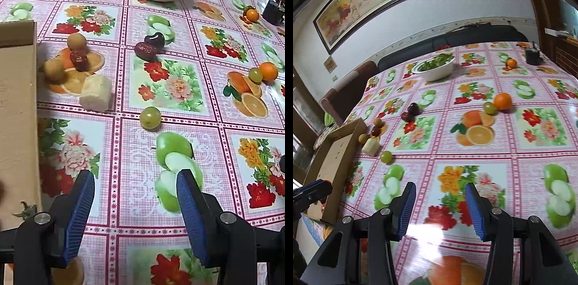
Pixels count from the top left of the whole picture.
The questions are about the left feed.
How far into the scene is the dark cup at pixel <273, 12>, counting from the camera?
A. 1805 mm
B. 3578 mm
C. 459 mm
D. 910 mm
C
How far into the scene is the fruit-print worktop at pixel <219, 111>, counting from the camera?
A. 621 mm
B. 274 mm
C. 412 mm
B
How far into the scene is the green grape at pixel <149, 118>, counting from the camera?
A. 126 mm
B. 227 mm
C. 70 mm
B
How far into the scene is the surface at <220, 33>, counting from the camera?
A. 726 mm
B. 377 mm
B
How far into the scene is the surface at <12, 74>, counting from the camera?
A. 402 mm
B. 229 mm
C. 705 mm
B
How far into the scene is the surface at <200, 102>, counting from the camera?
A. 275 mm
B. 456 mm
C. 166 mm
A
